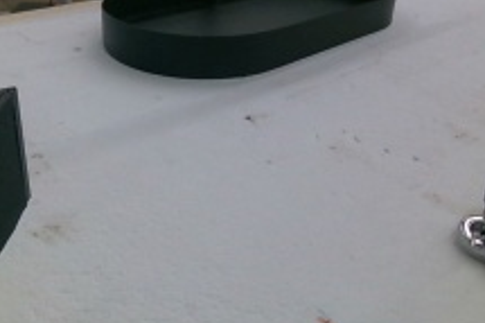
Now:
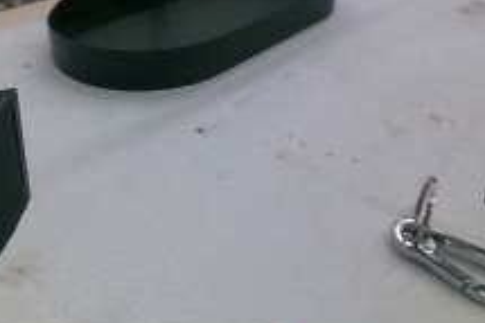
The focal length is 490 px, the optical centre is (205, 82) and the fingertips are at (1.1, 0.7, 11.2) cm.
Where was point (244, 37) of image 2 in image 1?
[298, 35]
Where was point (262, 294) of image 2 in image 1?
[311, 277]
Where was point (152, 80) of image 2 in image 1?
[201, 68]
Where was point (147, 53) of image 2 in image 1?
[199, 39]
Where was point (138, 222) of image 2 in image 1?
[180, 196]
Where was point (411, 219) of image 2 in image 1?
[480, 217]
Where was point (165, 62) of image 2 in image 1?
[216, 50]
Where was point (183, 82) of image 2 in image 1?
[233, 73]
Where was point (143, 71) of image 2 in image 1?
[193, 58]
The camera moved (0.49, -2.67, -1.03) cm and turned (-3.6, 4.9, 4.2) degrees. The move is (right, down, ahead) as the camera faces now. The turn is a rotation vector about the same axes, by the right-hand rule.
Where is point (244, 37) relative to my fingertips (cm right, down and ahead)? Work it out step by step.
In image 1: (298, 35)
Lens distortion: small
Corrected for the turn = (298, 35) rotated by (3.6, -4.9, -4.2) degrees = (251, -1)
Disparity in y = -1 - 37 = -38 px
Pixels from centre = -1 - 82 = -83 px
Depth = (focal length * move down - pixels from centre * move ahead) / disparity = (490 * (-2.67) - (-83) * (-1.03)) / (-38) = (-1308.3 - 85.49) / (-38) = -1393.79 / (-38) = 36.7 cm
Right of the camera = (x - centre x) * depth / focal length = (244 - 205) * 36.7 / 490 = 2.9 cm
Down from the camera = (y - centre y) * depth / focal length = (37 - 82) * 36.7 / 490 = -3.4 cm
Offset = (right, down, depth) - fingertips = (2.9, -3.4, 36.7) - (1.1, 0.7, 11.2) = (1.8, -4.1, 25.5) cm
Between the fingers? no
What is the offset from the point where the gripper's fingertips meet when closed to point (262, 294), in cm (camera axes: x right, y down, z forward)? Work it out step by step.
In image 1: (311, 277)
Lens distortion: small
Corrected for the turn = (311, 277) rotated by (3.6, -4.9, -4.2) degrees = (278, 233)
Disparity in y = 233 - 294 = -61 px
Pixels from centre = 233 - 82 = 151 px
Depth = (focal length * move down - pixels from centre * move ahead) / disparity = (490 * (-2.67) - 151 * (-1.03)) / (-61) = (-1308.3 - (-155.53)) / (-61) = -1152.77 / (-61) = 18.9 cm
Right of the camera = (x - centre x) * depth / focal length = (262 - 205) * 18.9 / 490 = 2.2 cm
Down from the camera = (y - centre y) * depth / focal length = (294 - 82) * 18.9 / 490 = 8.2 cm
Offset = (right, down, depth) - fingertips = (2.2, 8.2, 18.9) - (1.1, 0.7, 11.2) = (1.1, 7.5, 7.7) cm
Between the fingers? no
